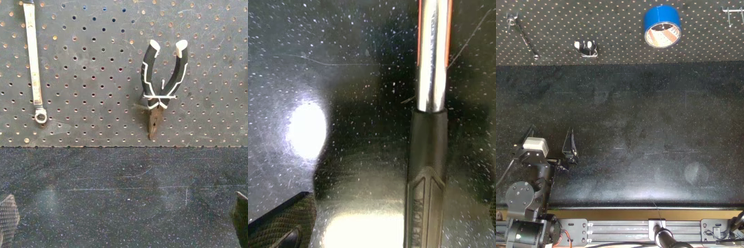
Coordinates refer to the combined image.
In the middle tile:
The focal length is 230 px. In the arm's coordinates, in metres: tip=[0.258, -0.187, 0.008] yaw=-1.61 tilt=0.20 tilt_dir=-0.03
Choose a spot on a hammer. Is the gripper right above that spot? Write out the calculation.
Hammer: pixel (428, 138)
Spot straight below the gripper: (403, 191)
Offset right in the picture ~ 0.009 m
Offset up in the picture ~ 0.029 m
Picture right, in the arm's axes = (cos(yaw), sin(yaw)) = (cos(-1.61), sin(-1.61)) = (-0.039, -0.999)
Picture up, in the arm's axes = (-sin(yaw), cos(yaw)) = (0.999, -0.039)
Move = offset right * picture right + offset up * picture up = 0.009 * (-0.039, -0.999) + 0.029 * (0.999, -0.039) = (0.029, -0.010) m
Goal = tip + move = (0.258, -0.187) + (0.029, -0.010) = (0.287, -0.197) m
Length of the move = sqrt(0.029**2 + (-0.010)**2) = 0.031 m
Lined up (within 0.02 m)? 0.031 >= 0.02, so no
